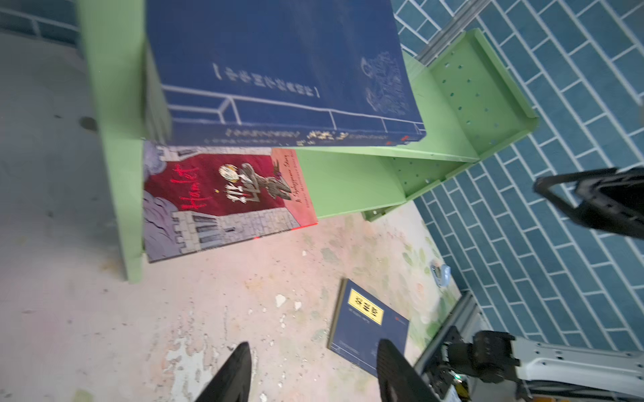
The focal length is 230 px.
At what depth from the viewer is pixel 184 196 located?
226 millimetres

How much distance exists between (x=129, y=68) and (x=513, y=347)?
654 mm

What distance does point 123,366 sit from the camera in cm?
25.1

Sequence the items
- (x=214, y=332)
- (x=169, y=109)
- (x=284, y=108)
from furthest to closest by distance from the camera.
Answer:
(x=214, y=332) > (x=284, y=108) > (x=169, y=109)

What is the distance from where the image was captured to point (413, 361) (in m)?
0.513

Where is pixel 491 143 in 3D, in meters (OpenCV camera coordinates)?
(0.310, -0.125, 0.392)

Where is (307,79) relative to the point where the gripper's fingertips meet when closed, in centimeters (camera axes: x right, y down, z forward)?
(-0.2, -11.2, 1.2)

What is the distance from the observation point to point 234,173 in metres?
0.266

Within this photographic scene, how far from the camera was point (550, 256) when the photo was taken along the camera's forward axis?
0.632 meters

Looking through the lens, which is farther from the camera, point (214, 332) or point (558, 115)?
point (558, 115)

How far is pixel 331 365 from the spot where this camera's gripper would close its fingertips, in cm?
35.6

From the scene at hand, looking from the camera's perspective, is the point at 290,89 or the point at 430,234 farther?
the point at 430,234

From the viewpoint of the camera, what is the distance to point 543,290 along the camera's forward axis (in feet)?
2.157

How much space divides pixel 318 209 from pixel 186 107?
0.276 m

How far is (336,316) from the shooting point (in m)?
0.432

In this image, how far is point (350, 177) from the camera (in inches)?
16.50

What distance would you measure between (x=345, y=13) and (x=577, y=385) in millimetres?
626

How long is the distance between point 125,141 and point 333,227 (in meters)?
0.456

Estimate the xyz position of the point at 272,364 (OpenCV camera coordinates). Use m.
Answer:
(-0.062, 0.204, 0.340)

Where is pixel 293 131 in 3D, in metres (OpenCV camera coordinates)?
(-0.008, -0.035, 0.095)

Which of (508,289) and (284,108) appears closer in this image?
(284,108)

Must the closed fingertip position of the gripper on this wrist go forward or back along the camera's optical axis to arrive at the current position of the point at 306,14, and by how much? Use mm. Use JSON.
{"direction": "forward", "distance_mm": 22}

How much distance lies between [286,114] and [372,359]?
1.546 feet

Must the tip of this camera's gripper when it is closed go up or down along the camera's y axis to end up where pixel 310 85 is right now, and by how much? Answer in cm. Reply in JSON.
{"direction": "up", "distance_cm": 11.1}

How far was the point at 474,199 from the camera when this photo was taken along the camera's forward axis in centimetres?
74.0

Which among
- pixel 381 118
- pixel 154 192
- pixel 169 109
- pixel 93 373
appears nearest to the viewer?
pixel 169 109

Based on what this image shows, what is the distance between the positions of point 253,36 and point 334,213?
281 millimetres
